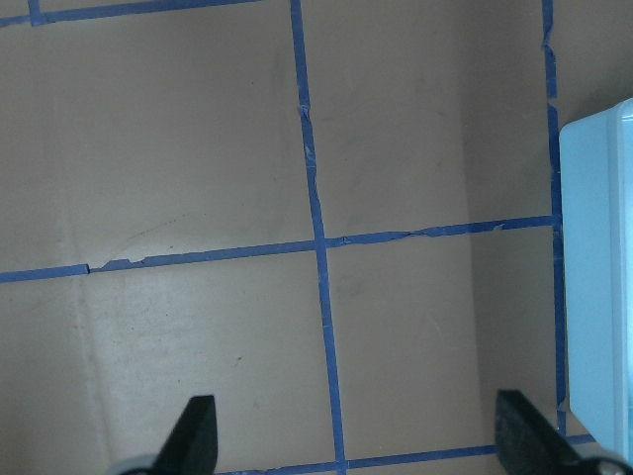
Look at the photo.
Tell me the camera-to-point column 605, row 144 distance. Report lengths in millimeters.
363 mm

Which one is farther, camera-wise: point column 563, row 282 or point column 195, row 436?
point column 563, row 282

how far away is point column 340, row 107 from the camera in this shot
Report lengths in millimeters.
439 mm

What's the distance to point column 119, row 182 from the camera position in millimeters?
446 mm

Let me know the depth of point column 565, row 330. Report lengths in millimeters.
471 mm

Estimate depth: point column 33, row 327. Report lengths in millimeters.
464 mm

